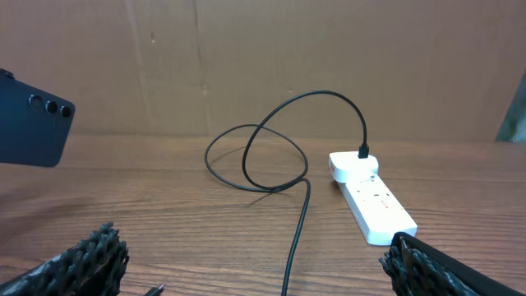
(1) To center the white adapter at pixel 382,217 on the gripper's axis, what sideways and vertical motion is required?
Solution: right by 15.4 cm, down by 15.1 cm
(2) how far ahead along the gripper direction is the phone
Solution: 18.3 cm
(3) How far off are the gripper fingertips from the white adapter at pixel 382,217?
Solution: 29.5 cm
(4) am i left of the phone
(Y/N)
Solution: N
